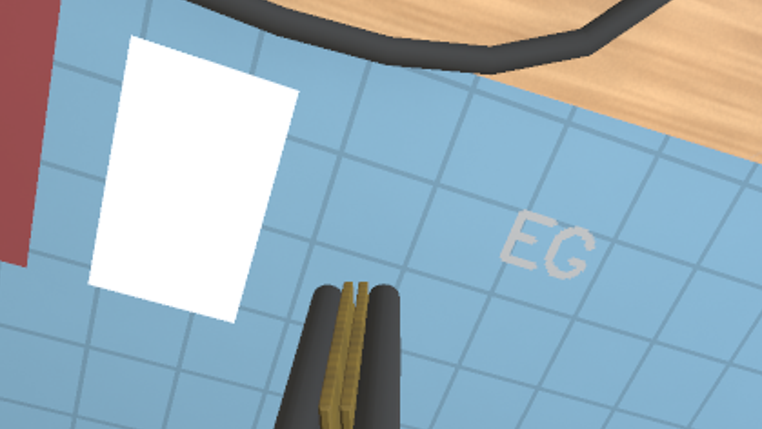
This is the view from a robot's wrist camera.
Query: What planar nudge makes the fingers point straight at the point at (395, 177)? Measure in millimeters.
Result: Right: 7 millimetres, then up: 16 millimetres.
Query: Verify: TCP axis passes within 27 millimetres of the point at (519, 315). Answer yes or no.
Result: No.
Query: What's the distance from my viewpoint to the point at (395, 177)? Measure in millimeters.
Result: 135 millimetres.
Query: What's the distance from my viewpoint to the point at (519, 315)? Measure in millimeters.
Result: 149 millimetres.
